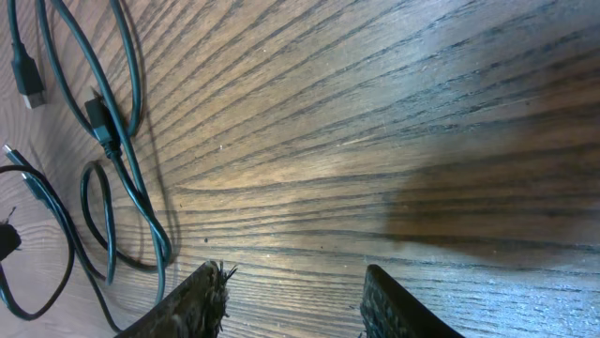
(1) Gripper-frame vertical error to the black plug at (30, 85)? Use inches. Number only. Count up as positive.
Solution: 1.3
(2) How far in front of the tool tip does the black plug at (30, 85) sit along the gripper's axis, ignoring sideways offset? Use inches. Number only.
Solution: 6.2
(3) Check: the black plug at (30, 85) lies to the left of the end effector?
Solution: yes
